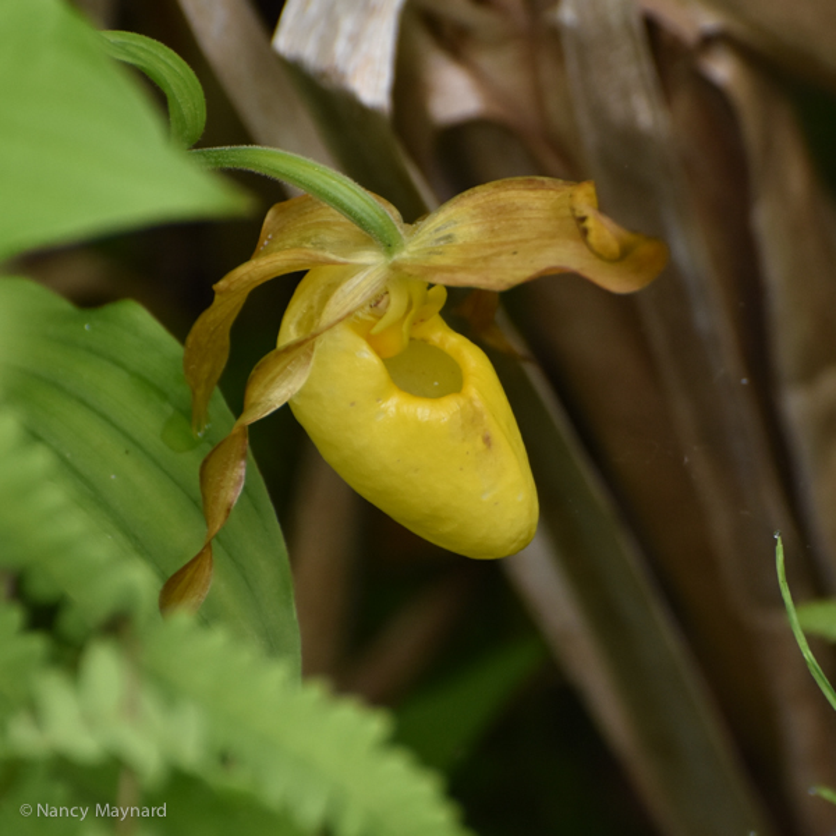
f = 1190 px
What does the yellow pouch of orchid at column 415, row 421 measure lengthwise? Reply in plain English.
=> It measures roughly 3.9 cm.
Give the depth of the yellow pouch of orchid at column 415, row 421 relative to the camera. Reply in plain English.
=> 13.3 cm, roughly.
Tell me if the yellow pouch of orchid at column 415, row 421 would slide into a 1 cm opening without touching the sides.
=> No
